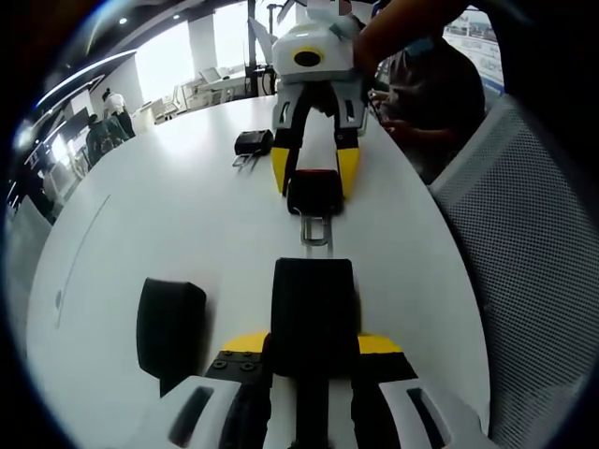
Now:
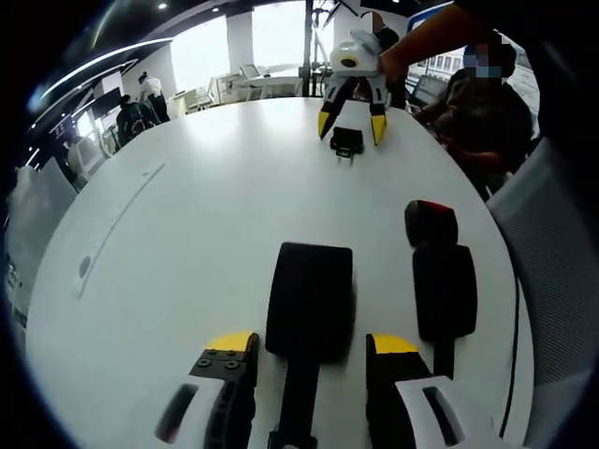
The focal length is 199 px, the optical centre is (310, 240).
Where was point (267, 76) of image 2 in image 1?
[226, 78]
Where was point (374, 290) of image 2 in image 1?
[234, 314]
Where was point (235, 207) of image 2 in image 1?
[143, 234]
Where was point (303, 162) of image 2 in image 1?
[206, 175]
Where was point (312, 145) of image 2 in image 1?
[222, 154]
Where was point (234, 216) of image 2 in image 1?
[141, 243]
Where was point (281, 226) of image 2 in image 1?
[168, 250]
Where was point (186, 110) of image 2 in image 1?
[154, 121]
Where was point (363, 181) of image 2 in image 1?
[257, 185]
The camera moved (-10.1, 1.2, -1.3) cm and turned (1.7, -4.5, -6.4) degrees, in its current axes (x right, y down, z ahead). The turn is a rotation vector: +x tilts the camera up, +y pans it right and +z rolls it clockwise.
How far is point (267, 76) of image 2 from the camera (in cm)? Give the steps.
Same point in image 1: (226, 78)
Lens distortion: too large to triangulate
Depth by eye ~ 137.5 cm
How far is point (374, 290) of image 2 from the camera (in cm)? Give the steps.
Same point in image 1: (234, 314)
Lens distortion: too large to triangulate
Depth by eye ~ 14.6 cm
